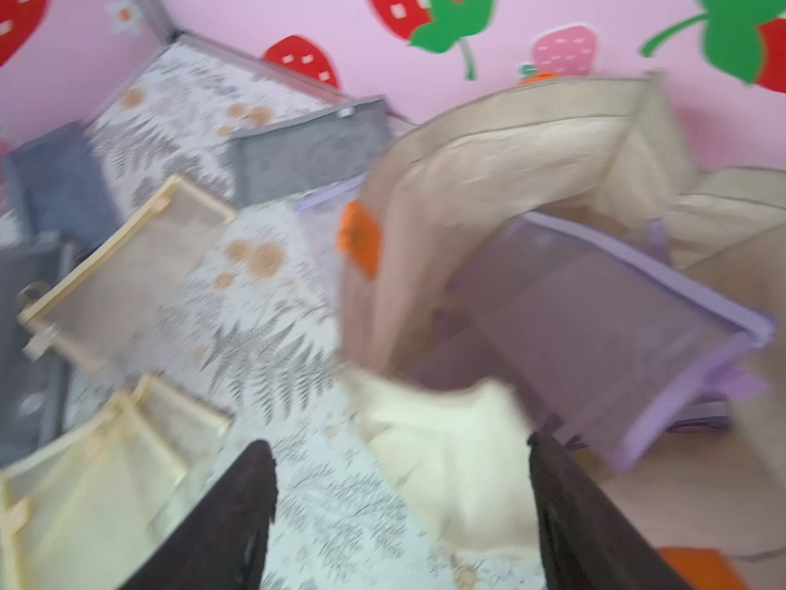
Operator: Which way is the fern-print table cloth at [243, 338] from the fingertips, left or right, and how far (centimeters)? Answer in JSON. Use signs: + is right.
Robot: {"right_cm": -17.8}
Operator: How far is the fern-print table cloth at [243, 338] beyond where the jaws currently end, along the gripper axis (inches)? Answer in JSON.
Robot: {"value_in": 11.3}
